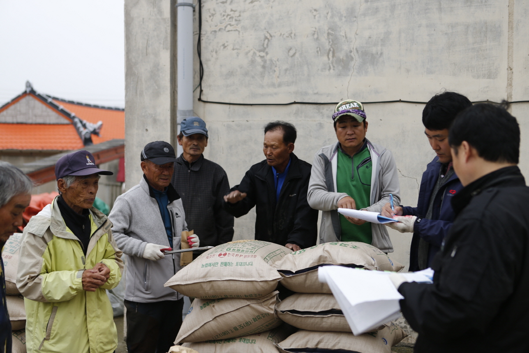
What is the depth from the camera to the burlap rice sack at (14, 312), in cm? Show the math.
Edges: (14, 295), (18, 329)
Physical size parallel to the image plane ≈ 25.6 cm
Apparent size = √((18 − 14)² + (329 − 295)²) = 34 px
Focal length ≈ 440 px
Depth = focal length × physical size / apparent size = 440 × 25.6 / 34 = 331.3 cm
